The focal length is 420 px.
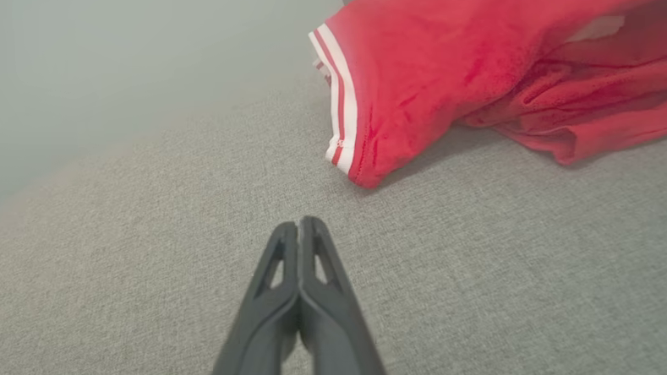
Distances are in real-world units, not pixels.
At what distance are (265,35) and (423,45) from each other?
51.1cm

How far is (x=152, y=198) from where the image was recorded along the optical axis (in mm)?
306

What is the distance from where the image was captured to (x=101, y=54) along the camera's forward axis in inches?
24.75

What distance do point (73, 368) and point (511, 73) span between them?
27.0 cm

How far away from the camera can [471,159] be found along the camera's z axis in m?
0.22

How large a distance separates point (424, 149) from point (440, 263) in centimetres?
6.1

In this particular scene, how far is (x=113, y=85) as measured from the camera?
664mm

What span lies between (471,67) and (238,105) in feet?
0.73

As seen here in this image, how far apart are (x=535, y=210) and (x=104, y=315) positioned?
23.4cm

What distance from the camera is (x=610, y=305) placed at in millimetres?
154

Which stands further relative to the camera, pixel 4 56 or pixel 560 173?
pixel 4 56

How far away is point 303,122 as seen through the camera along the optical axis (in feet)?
1.01

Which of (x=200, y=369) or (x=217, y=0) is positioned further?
(x=217, y=0)

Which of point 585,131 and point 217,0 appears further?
point 217,0

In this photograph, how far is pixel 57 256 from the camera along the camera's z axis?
301mm

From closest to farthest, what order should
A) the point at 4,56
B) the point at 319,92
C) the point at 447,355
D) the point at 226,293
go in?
the point at 447,355
the point at 226,293
the point at 319,92
the point at 4,56

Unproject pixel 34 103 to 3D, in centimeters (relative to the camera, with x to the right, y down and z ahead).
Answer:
(-50.9, -14.2, 64.8)

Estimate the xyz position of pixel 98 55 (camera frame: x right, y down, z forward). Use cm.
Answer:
(-38.3, -21.5, 62.8)

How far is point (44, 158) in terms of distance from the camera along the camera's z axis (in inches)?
27.99

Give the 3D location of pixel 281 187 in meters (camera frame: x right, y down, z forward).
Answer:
(-0.034, 0.000, 0.263)

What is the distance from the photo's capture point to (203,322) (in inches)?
8.23

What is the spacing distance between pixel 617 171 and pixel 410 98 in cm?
9.4

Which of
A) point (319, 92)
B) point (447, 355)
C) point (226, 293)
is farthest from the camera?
point (319, 92)
